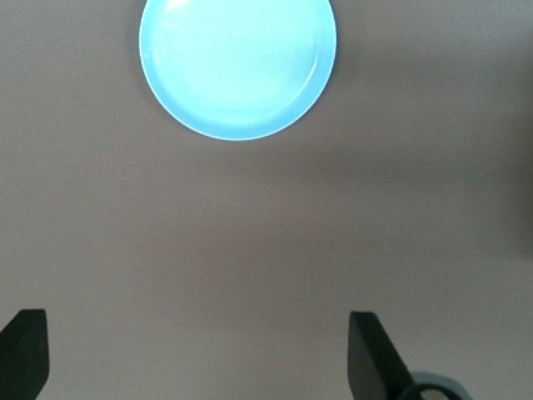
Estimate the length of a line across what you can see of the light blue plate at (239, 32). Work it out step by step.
True size ≈ 18.5 cm
Edge pixels: (140, 40), (335, 40)
Apparent size = 335 − 140 = 195 px
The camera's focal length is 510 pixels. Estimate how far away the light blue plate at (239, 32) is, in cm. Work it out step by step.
Distance from the camera = focal length × true size / apparent size = 510 × 18.5 / 195 = 48.4 cm
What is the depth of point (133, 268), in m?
0.557
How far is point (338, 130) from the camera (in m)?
0.522
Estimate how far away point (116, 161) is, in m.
0.526
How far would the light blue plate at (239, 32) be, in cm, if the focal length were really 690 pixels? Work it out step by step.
Distance from the camera = focal length × true size / apparent size = 690 × 18.5 / 195 = 65.5 cm
